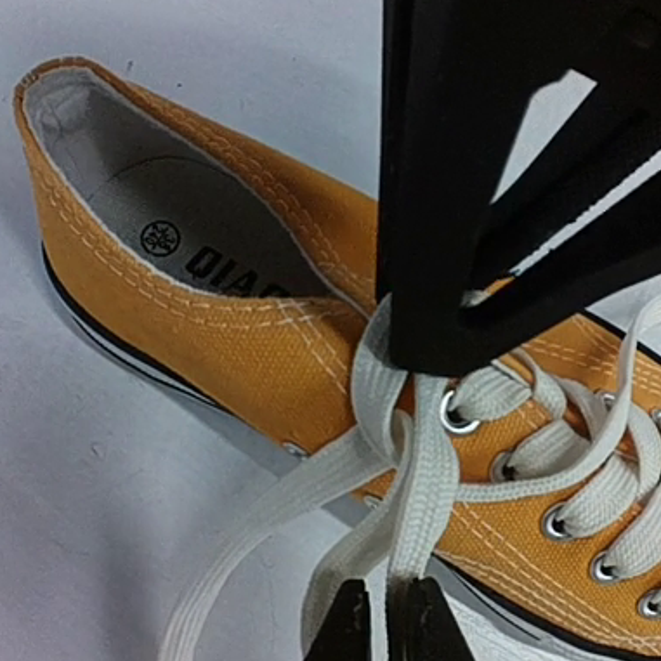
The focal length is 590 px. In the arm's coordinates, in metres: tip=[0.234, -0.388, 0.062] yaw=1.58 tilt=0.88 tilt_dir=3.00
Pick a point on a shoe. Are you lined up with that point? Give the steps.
Shoe: pixel (637, 533)
Going straight down, the gripper lands at: (398, 596)
Offset right in the image ~ 0.052 m
Offset up in the image ~ 0.009 m
Image right, in the arm's axes = (cos(yaw), sin(yaw)) = (cos(1.58), sin(1.58)) = (-0.009, 1.000)
Image up, in the arm's axes = (-sin(yaw), cos(yaw)) = (-1.000, -0.009)
Move = offset right * image right + offset up * image up = 0.052 * (-0.009, 1.000) + 0.009 * (-1.000, -0.009) = (-0.009, 0.052) m
New position = tip + move = (0.234, -0.388) + (-0.009, 0.052) = (0.225, -0.336) m
Distance to move = sqrt((-0.009)**2 + 0.052**2) = 0.053 m
Lined up (within 0.02 m)? 0.053 >= 0.02, so no
